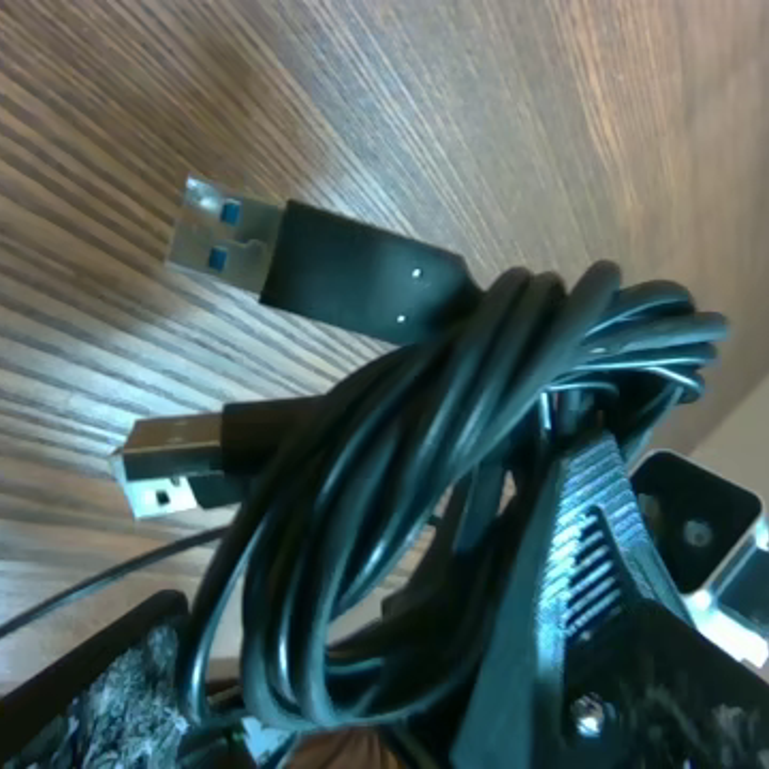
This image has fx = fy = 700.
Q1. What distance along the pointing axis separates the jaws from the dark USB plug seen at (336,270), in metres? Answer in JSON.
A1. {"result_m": 0.030}

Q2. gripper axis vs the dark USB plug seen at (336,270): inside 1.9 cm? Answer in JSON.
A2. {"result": false}

